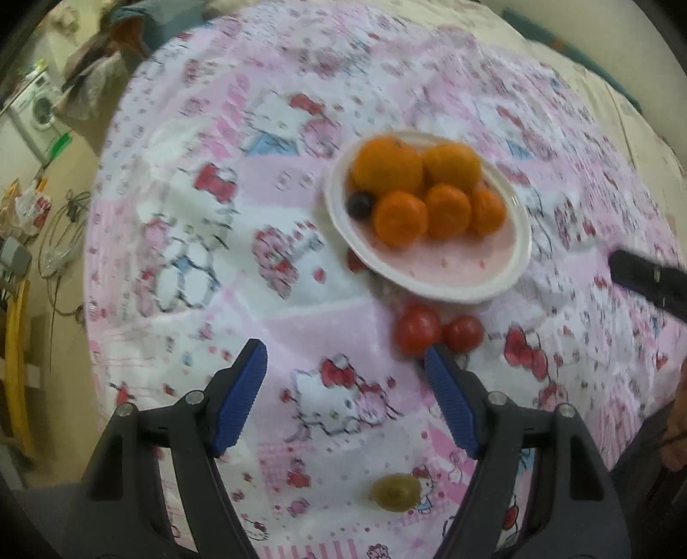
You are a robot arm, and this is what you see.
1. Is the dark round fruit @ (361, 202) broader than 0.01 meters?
Yep
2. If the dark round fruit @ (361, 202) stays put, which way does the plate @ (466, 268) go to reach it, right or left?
left
